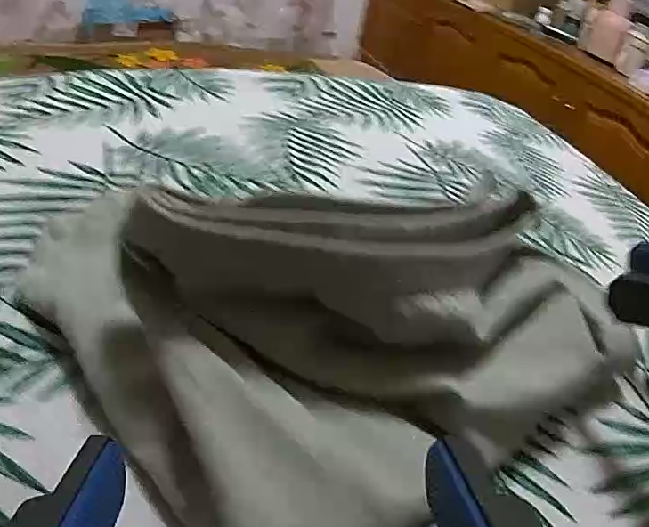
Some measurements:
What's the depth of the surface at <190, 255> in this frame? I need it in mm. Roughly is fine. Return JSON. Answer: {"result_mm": 160}
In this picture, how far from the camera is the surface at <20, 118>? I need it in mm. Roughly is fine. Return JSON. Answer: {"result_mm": 315}
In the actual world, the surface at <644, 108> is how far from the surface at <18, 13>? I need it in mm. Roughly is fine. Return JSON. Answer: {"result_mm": 2106}
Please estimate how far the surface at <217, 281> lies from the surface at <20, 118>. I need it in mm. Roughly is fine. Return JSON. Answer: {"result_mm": 247}
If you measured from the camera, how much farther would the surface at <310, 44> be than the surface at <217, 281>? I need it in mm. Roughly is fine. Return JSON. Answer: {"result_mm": 2114}
